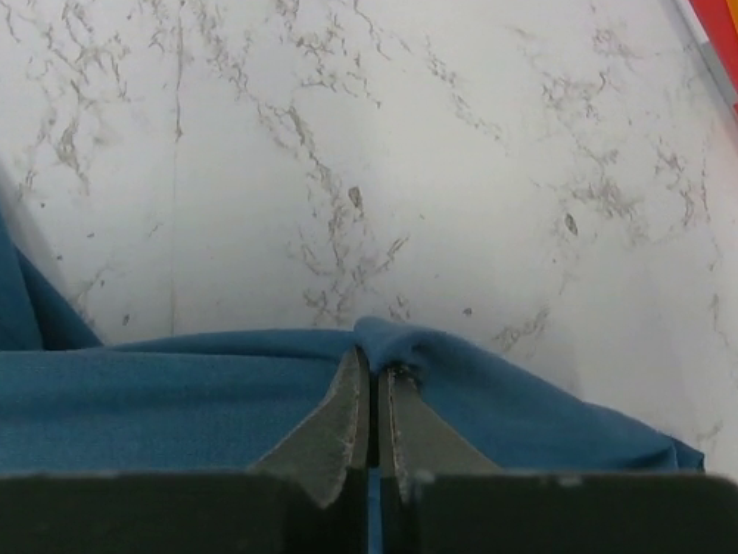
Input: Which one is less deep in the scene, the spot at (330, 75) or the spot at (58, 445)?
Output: spot at (58, 445)
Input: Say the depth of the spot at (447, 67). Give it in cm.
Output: 36.4
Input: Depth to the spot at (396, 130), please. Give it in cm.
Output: 35.8
